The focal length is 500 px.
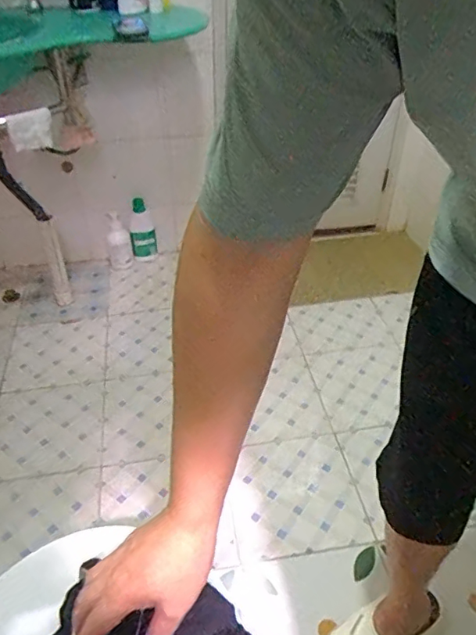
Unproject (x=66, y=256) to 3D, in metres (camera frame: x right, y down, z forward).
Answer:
(-0.610, -0.215, 1.790)

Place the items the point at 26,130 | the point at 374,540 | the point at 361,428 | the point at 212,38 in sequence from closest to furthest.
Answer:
the point at 374,540, the point at 26,130, the point at 361,428, the point at 212,38

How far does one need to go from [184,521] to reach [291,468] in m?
0.853

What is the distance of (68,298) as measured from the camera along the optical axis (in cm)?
171.6

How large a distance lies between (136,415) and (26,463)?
0.286 m

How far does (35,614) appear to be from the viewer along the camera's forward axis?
0.577 m

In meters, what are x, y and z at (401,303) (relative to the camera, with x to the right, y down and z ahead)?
(0.536, -0.044, 1.669)

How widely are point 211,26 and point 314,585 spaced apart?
4.774 feet

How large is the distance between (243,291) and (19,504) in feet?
3.430

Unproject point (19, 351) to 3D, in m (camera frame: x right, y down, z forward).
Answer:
(-0.671, 0.105, 1.534)

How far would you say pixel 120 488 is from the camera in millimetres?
1169

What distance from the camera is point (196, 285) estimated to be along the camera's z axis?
0.352 metres

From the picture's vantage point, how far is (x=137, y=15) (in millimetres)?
1291

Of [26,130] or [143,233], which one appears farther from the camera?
[143,233]

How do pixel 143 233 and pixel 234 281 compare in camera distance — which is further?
pixel 143 233

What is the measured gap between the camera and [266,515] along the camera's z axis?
3.650 feet

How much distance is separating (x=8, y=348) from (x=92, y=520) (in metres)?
0.673

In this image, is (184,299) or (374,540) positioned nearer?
(184,299)

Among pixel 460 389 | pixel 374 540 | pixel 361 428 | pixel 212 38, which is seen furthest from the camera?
pixel 212 38

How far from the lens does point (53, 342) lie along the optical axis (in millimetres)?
1576

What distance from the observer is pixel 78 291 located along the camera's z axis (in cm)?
175.2

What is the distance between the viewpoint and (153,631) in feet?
1.372

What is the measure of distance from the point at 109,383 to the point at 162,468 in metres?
0.350
